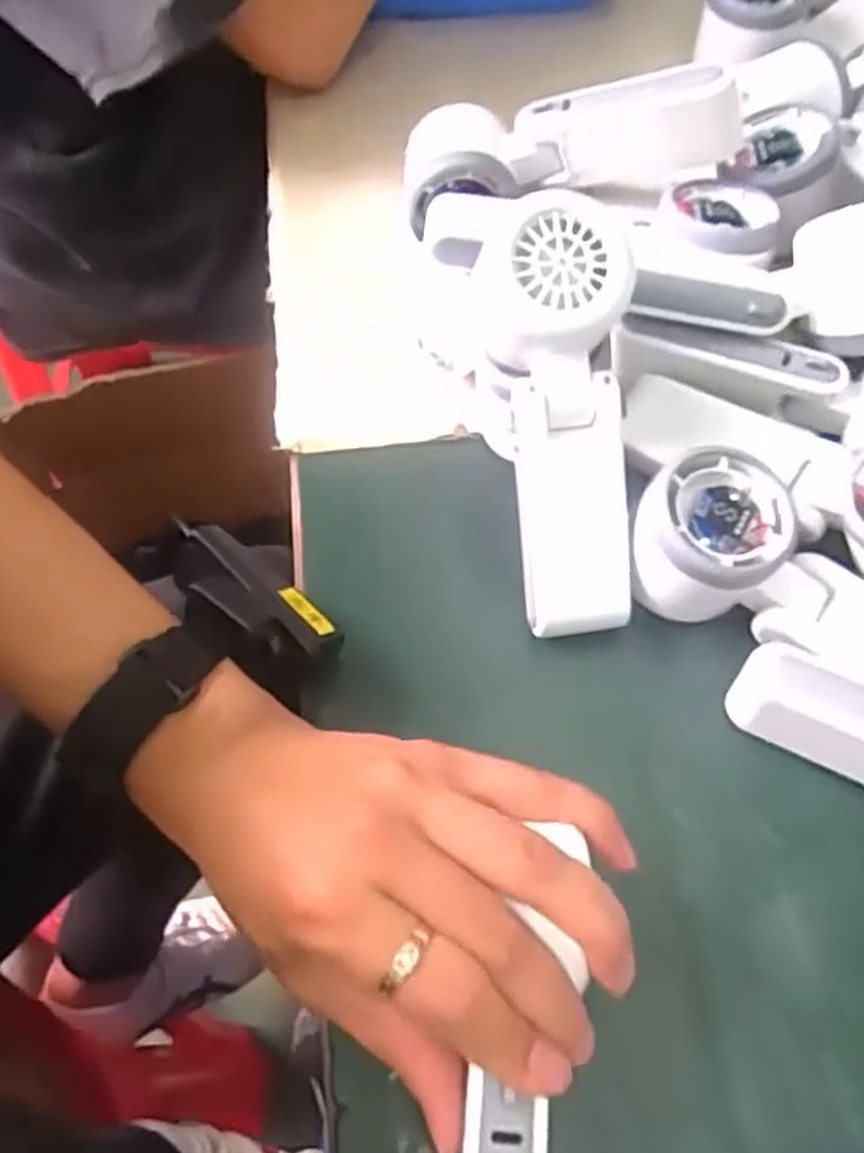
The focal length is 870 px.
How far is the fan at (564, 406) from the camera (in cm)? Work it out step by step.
Opposite edges: (553, 191), (553, 638)
True size ≈ 17.6 cm
Apparent size = 638 - 191 = 447 px
Distance = focal length * true size / apparent size = 870 * 17.6 / 447 = 34.3 cm
